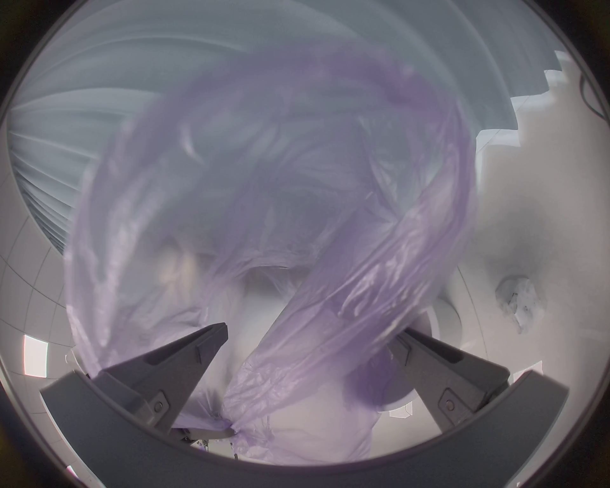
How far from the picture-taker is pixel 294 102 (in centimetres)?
24.5

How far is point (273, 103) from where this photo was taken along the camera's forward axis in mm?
240
